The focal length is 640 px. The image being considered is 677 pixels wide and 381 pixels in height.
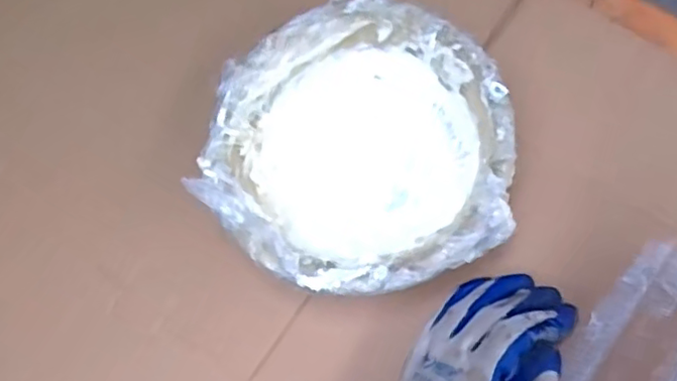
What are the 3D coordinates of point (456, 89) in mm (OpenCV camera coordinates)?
(82, -70, 446)

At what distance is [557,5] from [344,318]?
0.931 ft

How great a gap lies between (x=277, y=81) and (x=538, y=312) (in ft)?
0.757

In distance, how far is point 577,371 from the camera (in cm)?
41.3

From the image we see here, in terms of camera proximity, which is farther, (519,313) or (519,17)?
(519,17)

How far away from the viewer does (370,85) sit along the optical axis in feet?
1.579

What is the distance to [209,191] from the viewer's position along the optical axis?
0.408 meters

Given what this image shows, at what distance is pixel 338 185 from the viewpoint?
1.526 feet

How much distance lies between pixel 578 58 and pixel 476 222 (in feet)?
0.551

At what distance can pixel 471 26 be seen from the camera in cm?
49.1

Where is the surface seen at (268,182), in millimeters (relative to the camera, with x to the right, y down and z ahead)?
(-49, -5, 457)

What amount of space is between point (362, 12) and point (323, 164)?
110 millimetres

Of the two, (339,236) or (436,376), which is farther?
(339,236)

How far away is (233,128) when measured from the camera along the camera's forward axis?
433mm

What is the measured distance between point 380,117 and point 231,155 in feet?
0.384

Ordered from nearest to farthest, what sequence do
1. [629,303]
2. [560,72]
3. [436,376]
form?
[436,376]
[629,303]
[560,72]

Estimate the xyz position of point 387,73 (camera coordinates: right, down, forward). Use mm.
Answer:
(37, -87, 479)

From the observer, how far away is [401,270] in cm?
38.1

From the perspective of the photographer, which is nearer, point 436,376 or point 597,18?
point 436,376

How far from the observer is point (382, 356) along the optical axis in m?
0.431

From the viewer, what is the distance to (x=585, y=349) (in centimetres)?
41.6

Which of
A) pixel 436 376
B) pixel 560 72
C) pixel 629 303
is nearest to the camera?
pixel 436 376

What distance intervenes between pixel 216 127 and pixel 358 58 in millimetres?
121
